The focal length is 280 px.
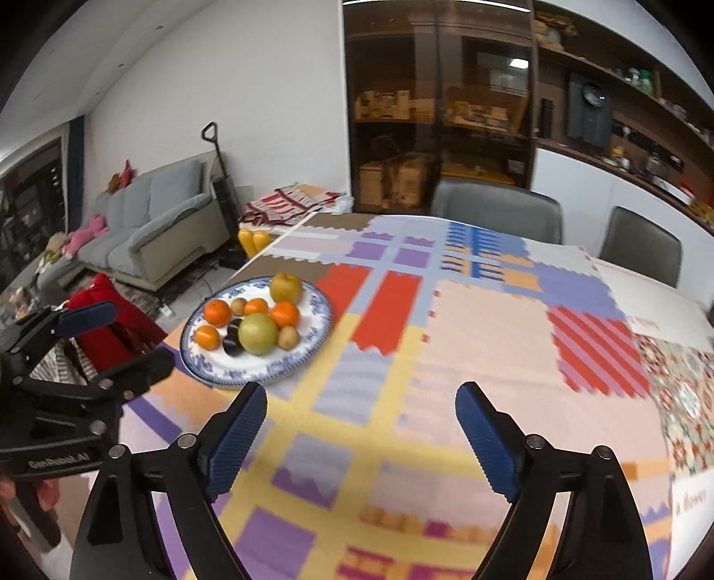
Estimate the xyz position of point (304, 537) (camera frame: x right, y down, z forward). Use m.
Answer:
(-0.047, 0.188, 0.163)

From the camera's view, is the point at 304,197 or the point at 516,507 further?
the point at 304,197

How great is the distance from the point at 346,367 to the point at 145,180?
293.2 cm

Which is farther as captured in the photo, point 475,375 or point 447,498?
point 475,375

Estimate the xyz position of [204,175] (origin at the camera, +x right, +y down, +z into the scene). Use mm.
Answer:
(-1230, -1036, 1722)

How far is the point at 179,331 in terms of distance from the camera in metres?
0.353

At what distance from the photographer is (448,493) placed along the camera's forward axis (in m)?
0.190

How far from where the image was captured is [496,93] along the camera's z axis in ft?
2.816

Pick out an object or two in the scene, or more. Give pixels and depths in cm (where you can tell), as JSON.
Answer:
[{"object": "blue-and-white plate", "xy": [322, 312], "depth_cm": 36.6}, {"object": "red garment", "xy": [120, 323]}]

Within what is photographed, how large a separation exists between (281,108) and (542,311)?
5.933 feet

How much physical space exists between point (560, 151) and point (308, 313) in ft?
3.668

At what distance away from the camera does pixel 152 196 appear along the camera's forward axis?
184.6 centimetres

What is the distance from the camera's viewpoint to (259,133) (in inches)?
59.40

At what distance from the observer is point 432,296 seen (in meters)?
0.405

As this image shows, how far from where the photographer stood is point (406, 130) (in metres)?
1.102

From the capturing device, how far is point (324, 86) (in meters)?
1.218

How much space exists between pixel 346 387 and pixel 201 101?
7.845 ft

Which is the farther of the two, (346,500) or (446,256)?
(446,256)
